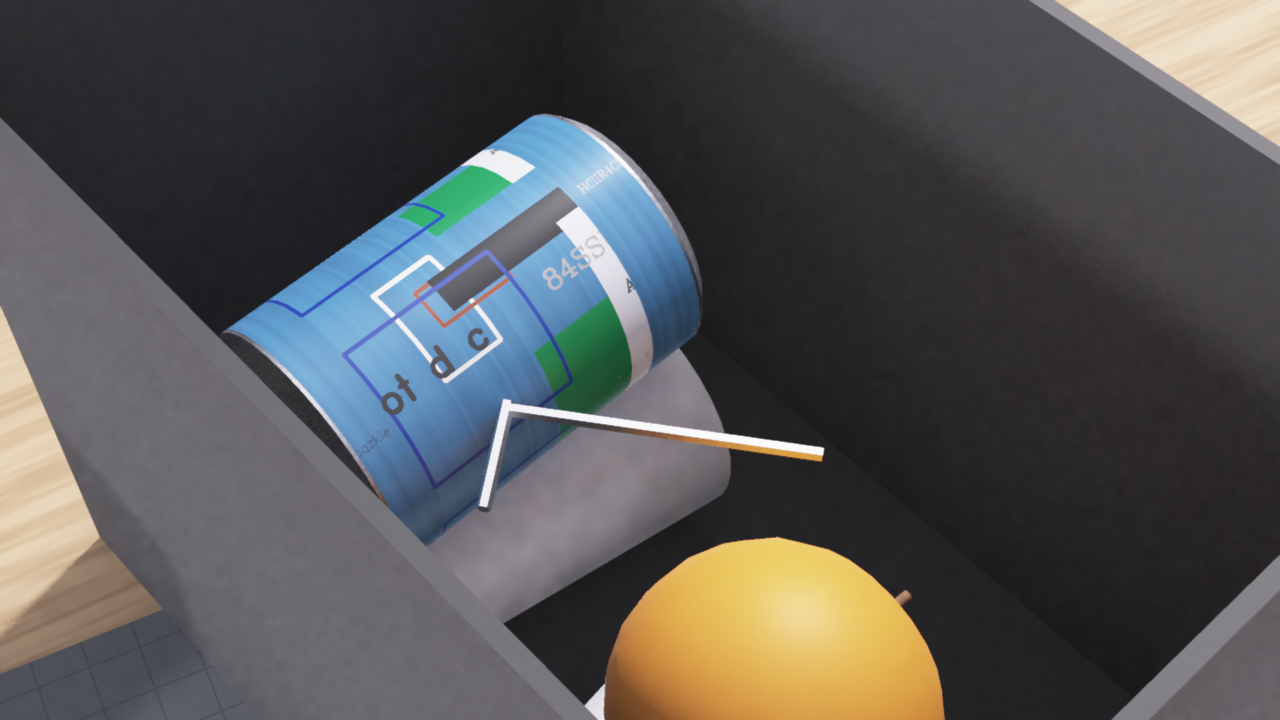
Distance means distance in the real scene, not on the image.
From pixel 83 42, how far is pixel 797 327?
0.24 metres

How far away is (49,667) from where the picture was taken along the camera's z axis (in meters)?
0.57

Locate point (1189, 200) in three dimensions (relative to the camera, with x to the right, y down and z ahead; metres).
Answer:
(0.124, -0.036, 0.422)

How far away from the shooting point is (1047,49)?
43.0 cm

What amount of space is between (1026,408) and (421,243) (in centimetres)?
17.5

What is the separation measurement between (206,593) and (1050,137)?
25.2 centimetres

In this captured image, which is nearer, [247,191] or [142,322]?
[142,322]

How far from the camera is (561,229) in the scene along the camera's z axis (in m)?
0.47

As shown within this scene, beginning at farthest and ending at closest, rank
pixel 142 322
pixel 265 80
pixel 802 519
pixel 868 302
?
1. pixel 802 519
2. pixel 868 302
3. pixel 265 80
4. pixel 142 322

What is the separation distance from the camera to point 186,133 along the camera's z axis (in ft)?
1.66

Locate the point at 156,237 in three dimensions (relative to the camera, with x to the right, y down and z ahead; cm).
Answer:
(-13.5, -3.4, 52.2)

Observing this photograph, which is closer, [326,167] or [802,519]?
[326,167]

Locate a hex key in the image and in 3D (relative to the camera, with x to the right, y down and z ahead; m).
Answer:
[622,426], at (-0.004, 0.016, 0.451)

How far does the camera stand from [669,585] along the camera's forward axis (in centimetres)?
42.5

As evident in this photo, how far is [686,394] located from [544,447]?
0.228ft

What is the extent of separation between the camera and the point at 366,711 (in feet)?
1.43

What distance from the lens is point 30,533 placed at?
1.959ft

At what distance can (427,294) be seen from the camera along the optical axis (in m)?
0.45
